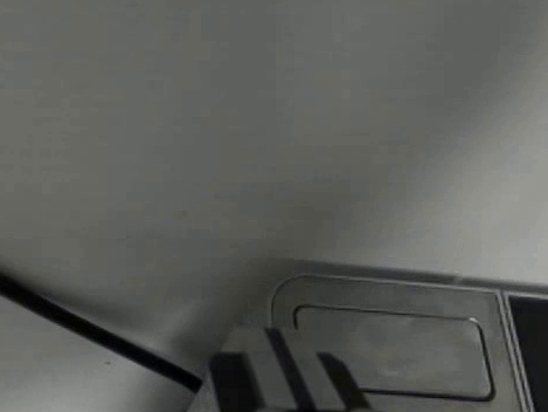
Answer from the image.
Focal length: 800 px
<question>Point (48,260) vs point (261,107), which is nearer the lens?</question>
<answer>It's point (261,107).</answer>
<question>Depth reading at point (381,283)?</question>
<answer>Estimated at 26.4 centimetres.</answer>
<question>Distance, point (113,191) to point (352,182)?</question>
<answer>Estimated: 7.0 centimetres.</answer>
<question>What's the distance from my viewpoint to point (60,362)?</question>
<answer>I'd say 33.5 centimetres.</answer>
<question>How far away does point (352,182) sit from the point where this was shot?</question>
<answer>Approximately 24.3 centimetres.</answer>
